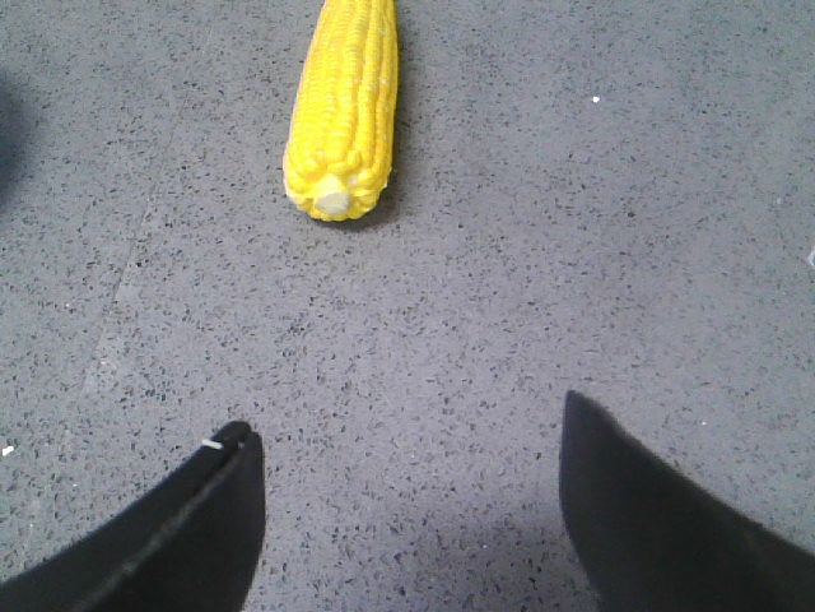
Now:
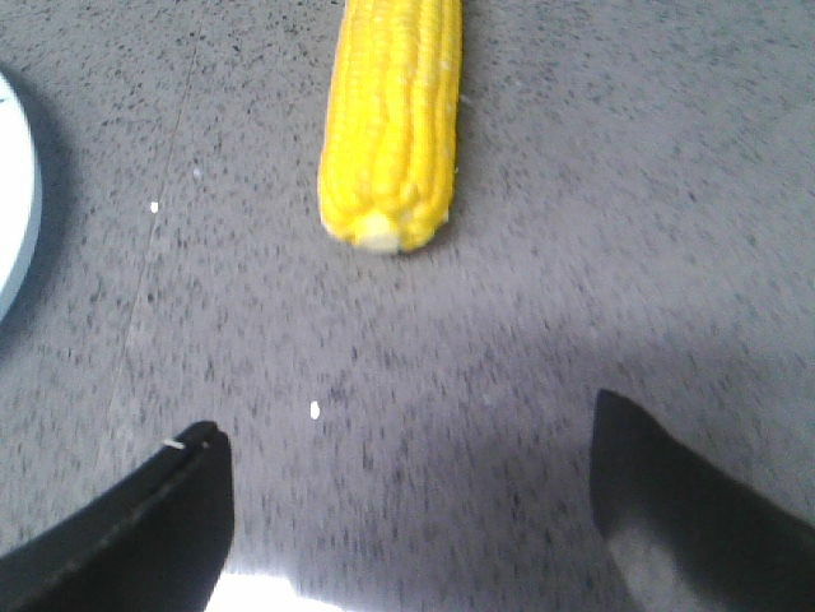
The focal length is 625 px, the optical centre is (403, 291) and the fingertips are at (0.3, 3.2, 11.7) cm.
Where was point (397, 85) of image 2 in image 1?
[347, 87]
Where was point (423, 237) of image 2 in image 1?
[368, 207]
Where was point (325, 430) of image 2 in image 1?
[285, 354]
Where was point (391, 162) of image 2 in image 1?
[341, 135]
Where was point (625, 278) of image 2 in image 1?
[532, 241]
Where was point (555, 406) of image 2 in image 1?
[478, 331]
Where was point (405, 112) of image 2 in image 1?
[352, 104]
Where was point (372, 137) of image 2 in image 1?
[326, 118]
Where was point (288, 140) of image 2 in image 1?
[260, 153]
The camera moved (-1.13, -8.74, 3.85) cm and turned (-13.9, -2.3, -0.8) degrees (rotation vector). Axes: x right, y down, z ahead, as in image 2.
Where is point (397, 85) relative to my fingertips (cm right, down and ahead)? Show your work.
Same point in image 1: (347, 87)
Lens distortion: small
Without the rotation = (347, 87) rotated by (13.9, 2.3, 0.8) degrees = (371, -99)
Shift in y = -99 - 85 = -184 px
Pixels from centre = -99 - 291 = -390 px
Depth = (focal length * move down - pixels from centre * move ahead) / shift = (625 * (-8.74) - (-390) * 3.85) / (-184) = (-5462.5 - (-1501.5)) / (-184) = -3961 / (-184) = 21.5 cm
Right of the camera = (x - centre x) * depth / focal length = (397 - 403) * 21.5 / 625 = -0.2 cm
Down from the camera = (y - centre y) * depth / focal length = (85 - 291) * 21.5 / 625 = -7.1 cm
From the fingertips = (right, down, depth) - fingertips = (-0.2, -7.1, 21.5) - (0.3, 3.2, 11.7) = (-0.5, -10.3, 9.8) cm
Between the fingers? no
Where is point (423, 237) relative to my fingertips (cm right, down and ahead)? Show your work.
Same point in image 1: (368, 207)
Lens distortion: small
Without the rotation = (368, 207) rotated by (13.9, 2.3, 0.8) degrees = (394, 44)
Shift in y = 44 - 237 = -193 px
Pixels from centre = 44 - 291 = -247 px
Depth = (focal length * move down - pixels from centre * move ahead) / shift = (625 * (-8.74) - (-247) * 3.85) / (-193) = (-5462.5 - (-950.95)) / (-193) = -4511.55 / (-193) = 23.4 cm
Right of the camera = (x - centre x) * depth / focal length = (423 - 403) * 23.4 / 625 = 0.7 cm
Down from the camera = (y - centre y) * depth / focal length = (237 - 291) * 23.4 / 625 = -2.0 cm
From the fingertips = (right, down, depth) - fingertips = (0.7, -2.0, 23.4) - (0.3, 3.2, 11.7) = (0.4, -5.2, 11.7) cm
Between the fingers? no
